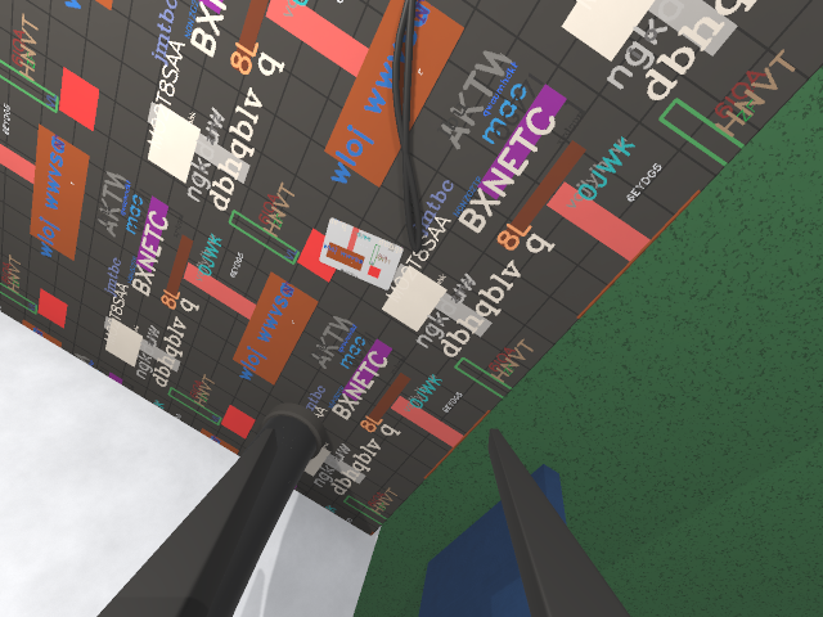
- shift to point the gripper at the card at [360, 253]: Left by 42 millimetres; up by 0 millimetres.
- jaw tip to point [473, 415] distance: 362 millimetres.
- side shift to align with point [434, 429]: Right by 43 millimetres.
- point [527, 334] left-right relation to gripper: Right.
